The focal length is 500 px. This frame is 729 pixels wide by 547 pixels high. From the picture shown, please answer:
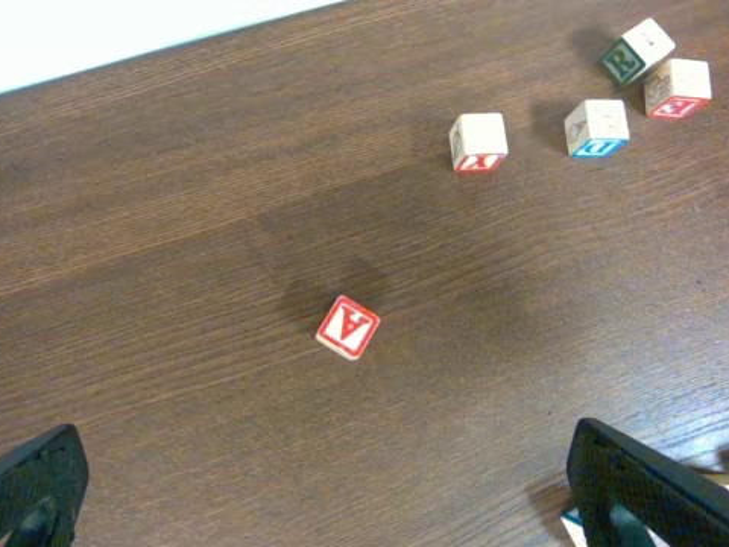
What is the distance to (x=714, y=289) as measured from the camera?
38.1 centimetres

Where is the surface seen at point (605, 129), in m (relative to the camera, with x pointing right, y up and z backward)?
(0.172, 0.103, -0.364)

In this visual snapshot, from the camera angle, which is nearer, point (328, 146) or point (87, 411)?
point (87, 411)

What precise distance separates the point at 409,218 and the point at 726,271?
24.4 cm

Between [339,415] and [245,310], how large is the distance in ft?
0.310

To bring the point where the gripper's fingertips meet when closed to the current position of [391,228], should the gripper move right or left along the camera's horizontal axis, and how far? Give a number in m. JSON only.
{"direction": "right", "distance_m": 0.026}

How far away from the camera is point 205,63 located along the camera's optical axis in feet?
1.215

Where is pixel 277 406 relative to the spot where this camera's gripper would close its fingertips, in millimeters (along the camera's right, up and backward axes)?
(-51, -54, -227)

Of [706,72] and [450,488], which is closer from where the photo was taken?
[450,488]

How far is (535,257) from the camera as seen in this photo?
1.211 feet

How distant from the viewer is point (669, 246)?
1.262 ft

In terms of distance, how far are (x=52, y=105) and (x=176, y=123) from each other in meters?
0.093

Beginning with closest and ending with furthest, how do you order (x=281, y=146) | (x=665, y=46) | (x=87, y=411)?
1. (x=87, y=411)
2. (x=281, y=146)
3. (x=665, y=46)

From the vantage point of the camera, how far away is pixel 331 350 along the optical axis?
1.098ft

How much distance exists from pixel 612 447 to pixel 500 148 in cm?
29.4

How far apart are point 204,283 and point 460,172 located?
20.4 cm

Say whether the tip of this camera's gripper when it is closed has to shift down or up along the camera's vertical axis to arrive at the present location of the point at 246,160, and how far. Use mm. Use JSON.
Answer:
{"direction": "up", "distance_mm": 117}

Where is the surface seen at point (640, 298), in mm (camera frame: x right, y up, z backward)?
(200, -18, -372)

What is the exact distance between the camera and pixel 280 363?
328mm

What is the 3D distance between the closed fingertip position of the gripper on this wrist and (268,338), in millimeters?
243

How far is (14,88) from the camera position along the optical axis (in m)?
0.347

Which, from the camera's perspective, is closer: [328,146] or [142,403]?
[142,403]

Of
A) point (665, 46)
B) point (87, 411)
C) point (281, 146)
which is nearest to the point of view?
point (87, 411)

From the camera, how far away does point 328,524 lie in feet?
1.016

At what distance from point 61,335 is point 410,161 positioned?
0.273m

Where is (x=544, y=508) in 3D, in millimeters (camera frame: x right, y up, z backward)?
(117, -154, -330)

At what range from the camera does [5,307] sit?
12.29 inches
